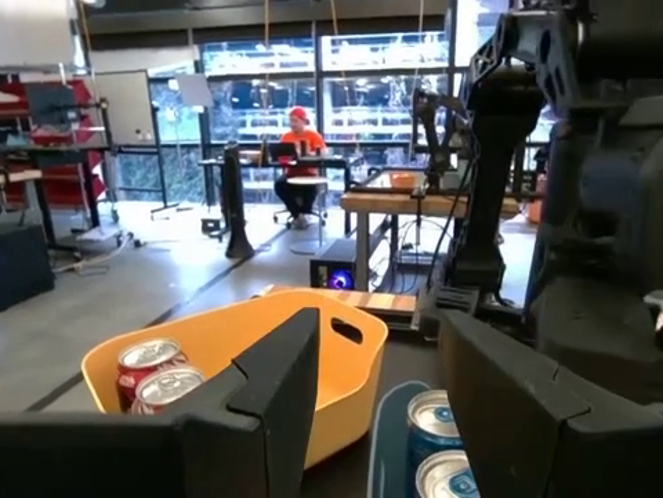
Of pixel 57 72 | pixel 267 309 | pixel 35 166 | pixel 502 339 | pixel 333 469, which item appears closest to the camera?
pixel 502 339

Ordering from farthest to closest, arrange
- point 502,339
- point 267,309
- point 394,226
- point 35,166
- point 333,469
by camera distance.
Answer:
point 35,166
point 394,226
point 267,309
point 333,469
point 502,339

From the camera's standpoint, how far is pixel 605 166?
0.665 ft

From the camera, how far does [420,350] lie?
66.0 centimetres

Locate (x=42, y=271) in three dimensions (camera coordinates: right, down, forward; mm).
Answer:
(-2030, 161, 3159)

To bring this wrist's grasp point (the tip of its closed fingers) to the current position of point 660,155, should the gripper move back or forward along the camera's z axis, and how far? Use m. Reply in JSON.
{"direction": "forward", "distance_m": 0.058}

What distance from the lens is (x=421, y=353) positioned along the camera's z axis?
65.1cm

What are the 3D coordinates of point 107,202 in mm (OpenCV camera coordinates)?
(-2446, -504, 4915)

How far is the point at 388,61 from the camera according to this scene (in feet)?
14.41

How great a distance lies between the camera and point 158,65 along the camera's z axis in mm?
4788

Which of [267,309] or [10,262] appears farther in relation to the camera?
[10,262]

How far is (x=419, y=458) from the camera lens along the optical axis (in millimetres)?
284

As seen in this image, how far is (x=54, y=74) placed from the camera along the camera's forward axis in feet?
14.45

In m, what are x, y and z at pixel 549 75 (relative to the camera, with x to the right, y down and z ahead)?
(0.123, -0.098, 0.249)

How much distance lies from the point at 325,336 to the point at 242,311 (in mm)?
106

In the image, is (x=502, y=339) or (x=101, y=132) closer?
(x=502, y=339)

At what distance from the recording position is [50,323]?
8.905 feet

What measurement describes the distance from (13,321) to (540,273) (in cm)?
325.3

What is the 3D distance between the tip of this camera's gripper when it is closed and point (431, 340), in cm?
60.5

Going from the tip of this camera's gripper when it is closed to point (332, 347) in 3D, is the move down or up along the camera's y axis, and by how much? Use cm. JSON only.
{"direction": "down", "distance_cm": 10.3}

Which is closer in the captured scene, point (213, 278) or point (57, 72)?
point (213, 278)

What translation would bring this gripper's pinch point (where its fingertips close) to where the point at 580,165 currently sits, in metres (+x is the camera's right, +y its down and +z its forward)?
(0.119, -0.064, 0.122)

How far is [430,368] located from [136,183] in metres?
5.00

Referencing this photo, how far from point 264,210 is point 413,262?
2.15 meters

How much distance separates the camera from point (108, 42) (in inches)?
189.57

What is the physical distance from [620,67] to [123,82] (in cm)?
514.2

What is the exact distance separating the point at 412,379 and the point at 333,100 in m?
4.33
